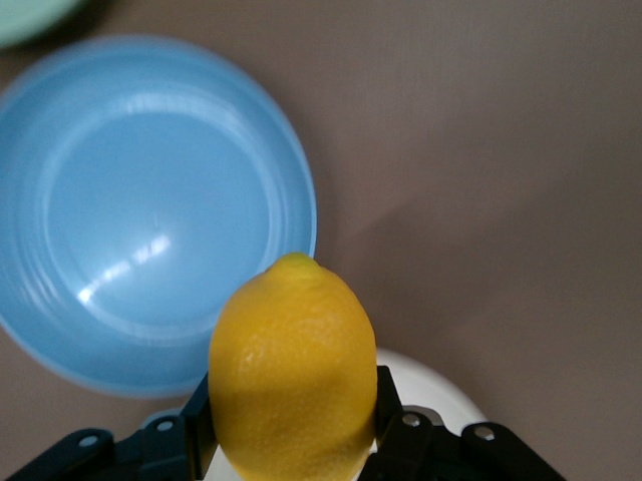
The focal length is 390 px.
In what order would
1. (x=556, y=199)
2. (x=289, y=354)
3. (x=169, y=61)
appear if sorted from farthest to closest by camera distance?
1. (x=556, y=199)
2. (x=169, y=61)
3. (x=289, y=354)

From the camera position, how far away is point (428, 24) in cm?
23.2

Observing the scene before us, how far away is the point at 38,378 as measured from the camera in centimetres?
24.2

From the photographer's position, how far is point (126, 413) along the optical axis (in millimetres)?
245

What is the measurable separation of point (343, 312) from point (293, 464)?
46mm

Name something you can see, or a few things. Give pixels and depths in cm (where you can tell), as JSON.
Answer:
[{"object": "blue plate", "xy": [121, 221], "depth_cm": 22.8}, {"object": "green plate", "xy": [30, 15]}]

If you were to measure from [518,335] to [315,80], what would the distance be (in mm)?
205

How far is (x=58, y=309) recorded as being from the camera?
22.4cm

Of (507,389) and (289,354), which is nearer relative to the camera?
(289,354)

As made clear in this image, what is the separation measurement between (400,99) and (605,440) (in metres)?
0.261

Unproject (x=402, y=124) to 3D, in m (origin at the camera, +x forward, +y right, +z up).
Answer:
(0.236, 0.048, 0.072)

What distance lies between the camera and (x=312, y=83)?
0.234 meters

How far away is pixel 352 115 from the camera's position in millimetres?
236

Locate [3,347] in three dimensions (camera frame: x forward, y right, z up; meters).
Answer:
(0.239, -0.199, -0.065)

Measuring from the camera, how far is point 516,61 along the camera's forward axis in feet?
0.769

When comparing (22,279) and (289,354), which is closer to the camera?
(289,354)

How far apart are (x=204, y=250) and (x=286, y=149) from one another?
0.252 ft

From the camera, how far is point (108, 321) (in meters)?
0.229
